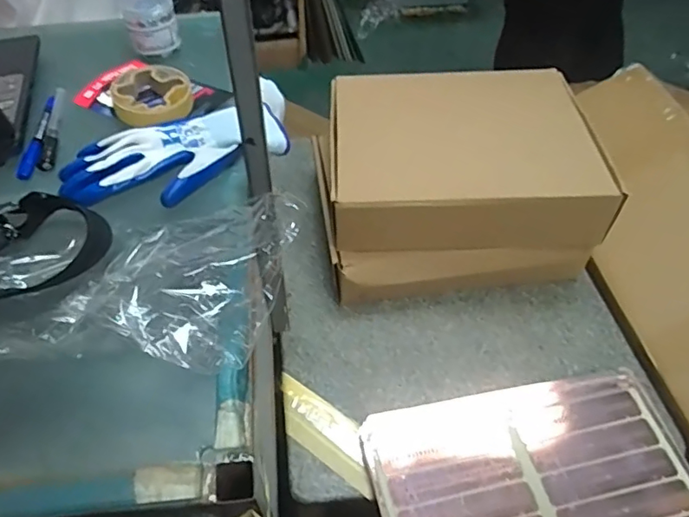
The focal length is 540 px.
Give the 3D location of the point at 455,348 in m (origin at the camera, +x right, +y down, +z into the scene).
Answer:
(0.134, 0.109, 0.656)

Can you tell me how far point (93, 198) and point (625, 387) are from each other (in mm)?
581

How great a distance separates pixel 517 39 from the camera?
1117 mm

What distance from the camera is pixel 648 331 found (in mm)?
692

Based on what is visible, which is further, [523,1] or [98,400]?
[523,1]

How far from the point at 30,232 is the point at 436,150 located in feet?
1.550

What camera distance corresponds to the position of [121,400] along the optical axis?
531 mm

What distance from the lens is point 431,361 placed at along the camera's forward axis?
0.645 m

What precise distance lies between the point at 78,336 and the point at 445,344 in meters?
0.429

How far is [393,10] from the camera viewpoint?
226.5 cm

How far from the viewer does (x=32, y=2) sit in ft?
3.011

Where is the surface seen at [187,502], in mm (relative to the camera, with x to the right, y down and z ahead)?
(-93, 144, 312)

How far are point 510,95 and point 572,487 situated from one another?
467 millimetres

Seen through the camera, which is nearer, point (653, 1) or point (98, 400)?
point (98, 400)

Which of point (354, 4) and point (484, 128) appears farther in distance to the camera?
point (354, 4)

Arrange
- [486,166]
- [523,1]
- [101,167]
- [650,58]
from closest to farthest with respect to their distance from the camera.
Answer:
1. [101,167]
2. [486,166]
3. [523,1]
4. [650,58]

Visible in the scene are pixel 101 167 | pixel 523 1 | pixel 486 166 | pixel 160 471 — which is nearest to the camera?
pixel 160 471

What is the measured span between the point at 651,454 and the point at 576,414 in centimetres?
7.5

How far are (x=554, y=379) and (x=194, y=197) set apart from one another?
1.454 feet

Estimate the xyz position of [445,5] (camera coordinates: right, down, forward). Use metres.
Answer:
(0.427, -1.076, 2.309)

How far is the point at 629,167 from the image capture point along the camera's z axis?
77.4cm

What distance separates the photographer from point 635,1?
7.503ft

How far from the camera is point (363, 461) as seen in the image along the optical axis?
0.557 metres
